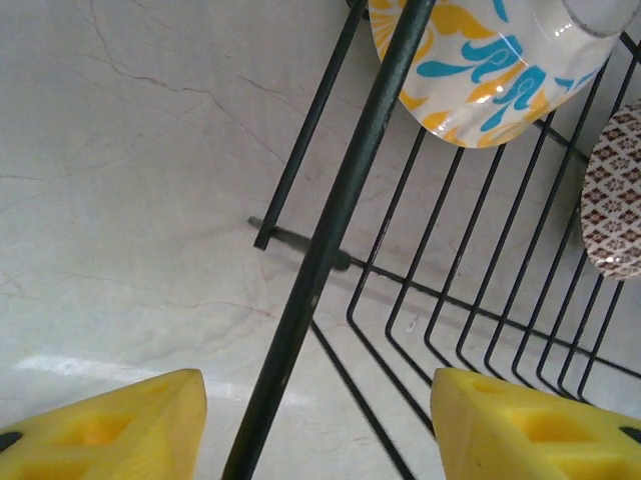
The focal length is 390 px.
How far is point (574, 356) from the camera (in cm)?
30.2
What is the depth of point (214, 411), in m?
0.18
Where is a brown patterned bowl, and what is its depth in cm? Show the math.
Location: (611, 197)
Endpoints: (610, 119), (610, 278)
Span in the image = 278 − 119 = 159 px
Real span ≈ 9.9 cm
Depth = focal length × real span ÷ span in the image = 390 × 9.9 ÷ 159 = 24.3 cm
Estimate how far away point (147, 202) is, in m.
0.16
